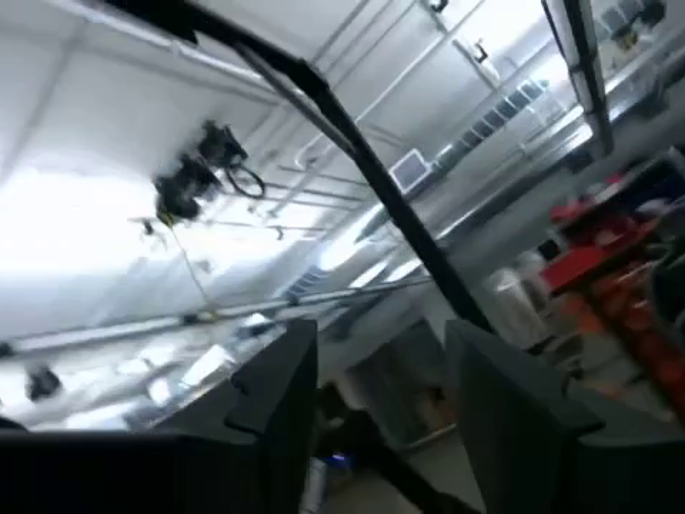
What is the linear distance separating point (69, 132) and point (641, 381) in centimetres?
323.2

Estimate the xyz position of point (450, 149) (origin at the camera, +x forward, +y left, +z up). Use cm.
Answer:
(414.4, -96.0, 96.1)

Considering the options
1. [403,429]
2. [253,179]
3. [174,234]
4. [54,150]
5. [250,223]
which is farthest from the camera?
[403,429]

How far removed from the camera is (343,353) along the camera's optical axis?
18.390 feet

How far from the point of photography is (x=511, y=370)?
0.08 meters

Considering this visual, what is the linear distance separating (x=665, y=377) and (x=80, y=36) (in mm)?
3161

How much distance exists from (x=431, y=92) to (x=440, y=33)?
547 mm

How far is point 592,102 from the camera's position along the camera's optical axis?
357.2 cm

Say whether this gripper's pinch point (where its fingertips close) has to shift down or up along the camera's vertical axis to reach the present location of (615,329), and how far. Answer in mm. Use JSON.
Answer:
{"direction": "down", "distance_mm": 361}

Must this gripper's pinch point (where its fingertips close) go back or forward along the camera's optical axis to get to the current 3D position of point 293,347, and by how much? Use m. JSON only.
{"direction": "back", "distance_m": 0.022}

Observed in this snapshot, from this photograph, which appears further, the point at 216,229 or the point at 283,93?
the point at 216,229

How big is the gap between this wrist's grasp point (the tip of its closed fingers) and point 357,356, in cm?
556.8

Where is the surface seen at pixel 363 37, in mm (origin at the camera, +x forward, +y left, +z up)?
(2916, -129, 1383)

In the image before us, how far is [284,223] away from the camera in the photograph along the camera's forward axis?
425.2cm

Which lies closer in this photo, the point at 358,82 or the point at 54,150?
the point at 54,150

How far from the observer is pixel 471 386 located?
89mm

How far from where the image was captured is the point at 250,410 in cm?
6.3

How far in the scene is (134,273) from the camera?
11.955ft

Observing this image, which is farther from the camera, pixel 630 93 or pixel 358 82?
pixel 630 93

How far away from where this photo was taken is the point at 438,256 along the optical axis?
0.84m

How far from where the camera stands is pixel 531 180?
4.84 metres

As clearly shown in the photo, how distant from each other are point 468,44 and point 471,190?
179.1cm

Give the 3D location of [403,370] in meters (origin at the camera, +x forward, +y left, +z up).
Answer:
(5.360, -0.700, -1.316)

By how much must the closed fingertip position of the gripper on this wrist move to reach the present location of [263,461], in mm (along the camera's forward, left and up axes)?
(-51, 19, -7)

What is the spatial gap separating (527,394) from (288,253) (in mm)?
4728

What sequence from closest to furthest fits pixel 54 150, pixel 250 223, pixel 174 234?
pixel 54 150 → pixel 174 234 → pixel 250 223

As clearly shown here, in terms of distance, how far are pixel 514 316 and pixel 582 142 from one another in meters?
1.89
